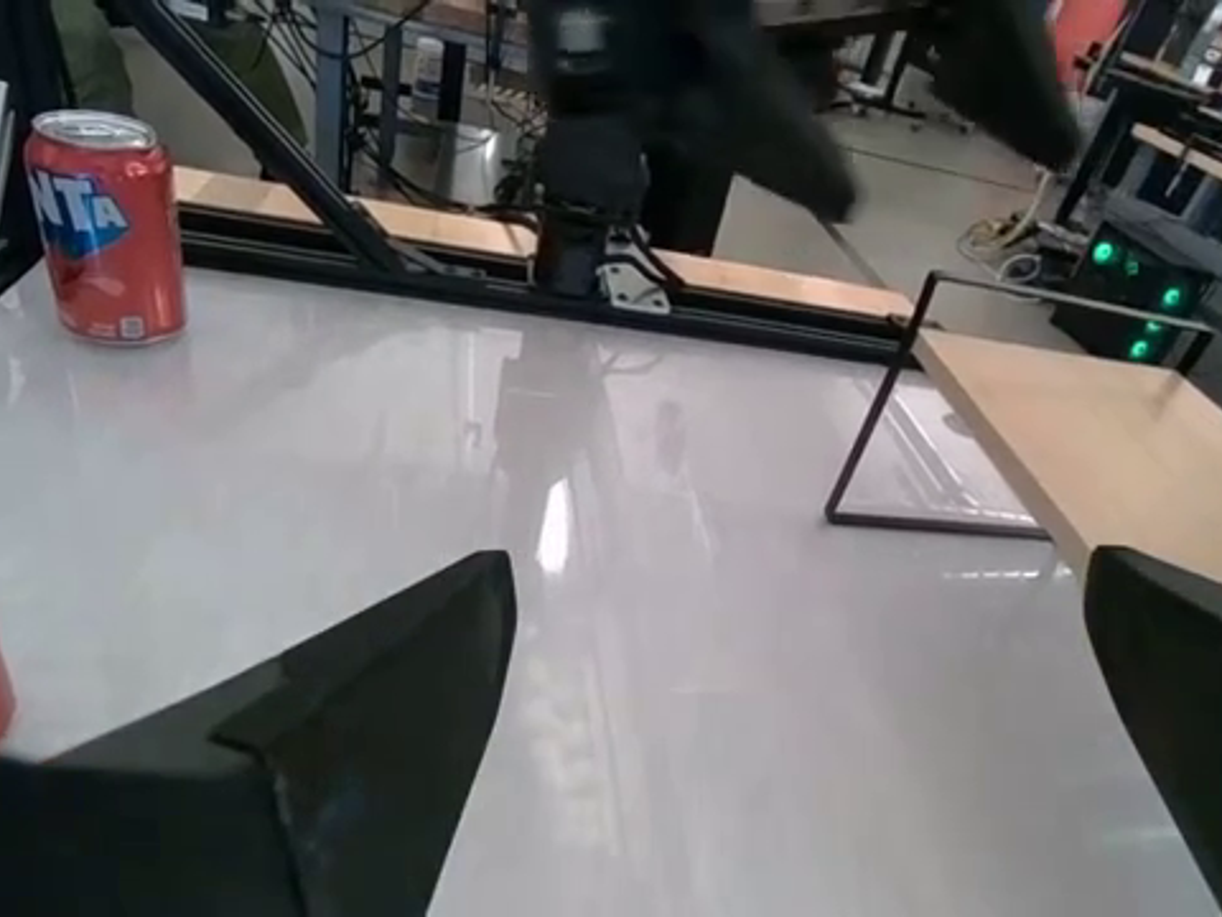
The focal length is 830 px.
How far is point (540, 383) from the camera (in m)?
0.595
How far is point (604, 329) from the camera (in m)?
0.686
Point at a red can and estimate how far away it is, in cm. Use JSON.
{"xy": [95, 154], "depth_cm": 43.8}
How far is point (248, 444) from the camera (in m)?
0.460
